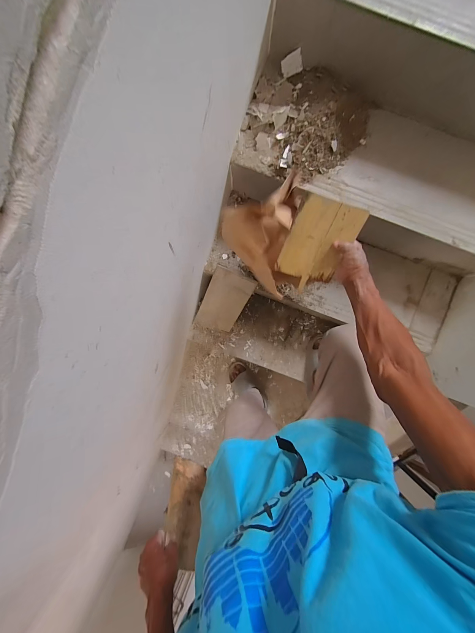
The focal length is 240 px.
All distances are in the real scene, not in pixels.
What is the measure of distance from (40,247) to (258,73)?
70.7cm

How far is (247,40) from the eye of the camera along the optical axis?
472 mm

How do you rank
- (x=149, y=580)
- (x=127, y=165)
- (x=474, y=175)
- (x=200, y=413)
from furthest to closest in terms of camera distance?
1. (x=200, y=413)
2. (x=474, y=175)
3. (x=149, y=580)
4. (x=127, y=165)

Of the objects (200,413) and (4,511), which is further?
(200,413)

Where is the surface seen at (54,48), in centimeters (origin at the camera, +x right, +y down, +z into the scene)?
(-12.2, -17.9, 16.1)

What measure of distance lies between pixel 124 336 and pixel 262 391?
0.900 meters

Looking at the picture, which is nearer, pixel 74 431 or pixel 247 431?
pixel 74 431

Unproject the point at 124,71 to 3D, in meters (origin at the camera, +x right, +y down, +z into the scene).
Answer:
(-0.100, -0.217, 0.213)

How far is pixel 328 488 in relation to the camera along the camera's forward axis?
0.275 meters

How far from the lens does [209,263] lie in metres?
0.816

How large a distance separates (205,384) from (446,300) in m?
1.022

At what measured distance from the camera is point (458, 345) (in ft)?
2.410

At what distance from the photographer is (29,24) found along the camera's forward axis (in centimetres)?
14.0

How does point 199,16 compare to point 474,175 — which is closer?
point 199,16

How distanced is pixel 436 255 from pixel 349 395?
55.8 cm

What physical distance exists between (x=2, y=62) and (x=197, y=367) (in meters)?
1.110

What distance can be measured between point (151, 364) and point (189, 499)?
0.372m

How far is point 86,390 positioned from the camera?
1.164 ft

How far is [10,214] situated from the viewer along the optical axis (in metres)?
0.173

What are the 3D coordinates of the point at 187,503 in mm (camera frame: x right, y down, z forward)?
(-130, 490, 632)

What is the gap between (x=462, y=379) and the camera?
70.6cm

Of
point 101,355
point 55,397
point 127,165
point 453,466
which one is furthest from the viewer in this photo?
point 101,355

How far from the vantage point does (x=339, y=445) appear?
40.0 cm
